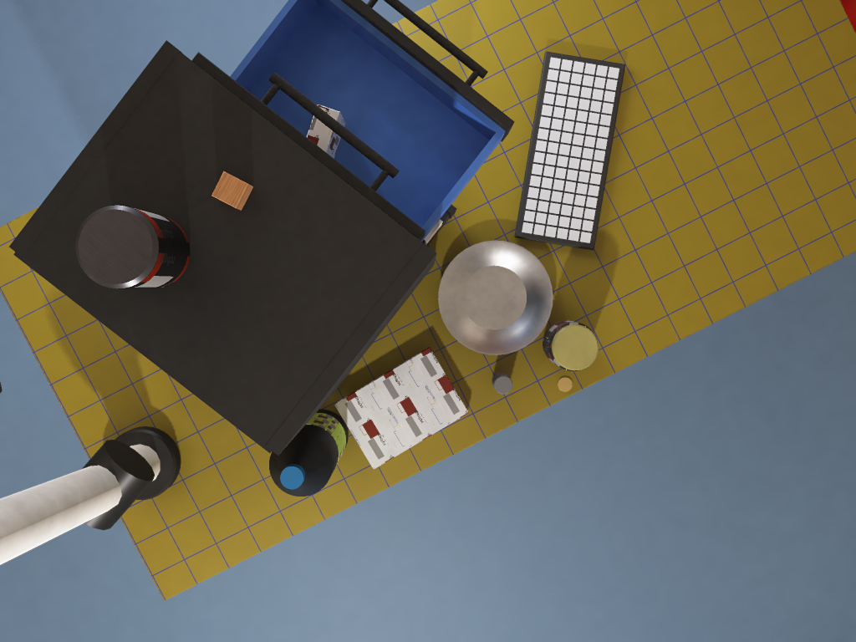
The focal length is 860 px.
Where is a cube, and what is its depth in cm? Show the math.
Position in the image: (232, 191)
Endpoints: (217, 183), (246, 198)
Apparent size = √((246 − 217)² + (198 − 183)²) = 33 px
Physical size ≈ 3.2 cm
Depth = focal length × physical size ÷ apparent size = 860 × 3.2 ÷ 33 = 83.4 cm
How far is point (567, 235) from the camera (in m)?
1.391
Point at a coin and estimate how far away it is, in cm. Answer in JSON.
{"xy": [564, 384], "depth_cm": 141.6}
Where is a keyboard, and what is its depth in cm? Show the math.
Position in the image: (569, 150)
Endpoints: (554, 244), (585, 57)
Apparent size = √((585 − 554)² + (244 − 57)²) = 190 px
Physical size ≈ 30.2 cm
Depth = focal length × physical size ÷ apparent size = 860 × 30.2 ÷ 190 = 136.7 cm
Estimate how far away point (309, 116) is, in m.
1.071
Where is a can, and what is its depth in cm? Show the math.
Position in the image: (131, 248)
Endpoints: (132, 208), (132, 287)
Apparent size = 287 − 208 = 79 px
Physical size ≈ 7.0 cm
Depth = focal length × physical size ÷ apparent size = 860 × 7.0 ÷ 79 = 76.2 cm
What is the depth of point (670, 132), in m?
1.401
